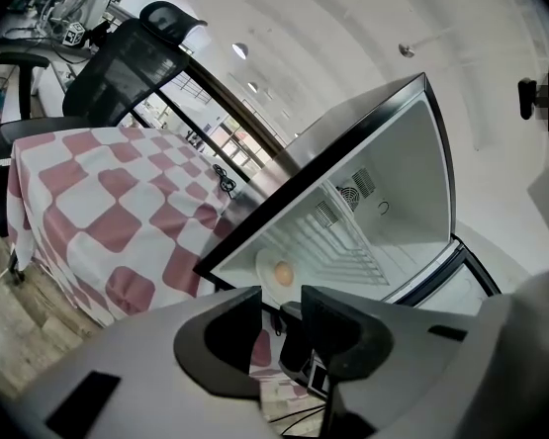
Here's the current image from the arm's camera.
The egg near (284, 273) appears at a camera distance of 35.3 cm.
From where the picture was taken, the spot at pixel (397, 248) is about 35.2 cm away.
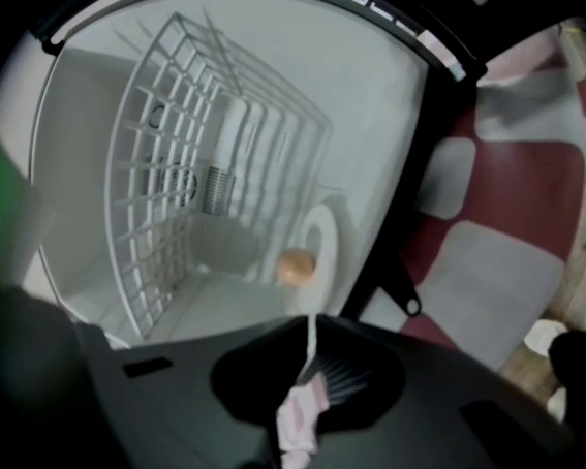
The spot at pixel (224, 311) appears at a camera distance of 23.7 cm.
From where the picture was taken, the brown egg near (298, 266) is about 15.4 cm away.
